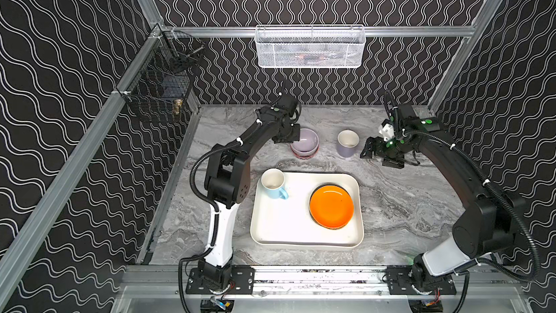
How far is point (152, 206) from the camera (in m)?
0.927
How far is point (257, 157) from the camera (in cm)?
104.0
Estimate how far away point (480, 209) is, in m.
0.430
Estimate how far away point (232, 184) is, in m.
0.566
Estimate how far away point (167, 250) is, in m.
0.818
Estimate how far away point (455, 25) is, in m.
0.945
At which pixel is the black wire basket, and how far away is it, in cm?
(163, 83), 92.6 cm
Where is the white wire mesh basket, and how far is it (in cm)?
(309, 46), 61.7 cm
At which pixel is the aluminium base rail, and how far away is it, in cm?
(274, 282), 76.8 cm
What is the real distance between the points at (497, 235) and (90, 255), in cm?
93.4
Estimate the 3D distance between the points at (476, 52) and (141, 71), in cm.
120.1
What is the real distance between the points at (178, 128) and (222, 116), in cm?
20.1
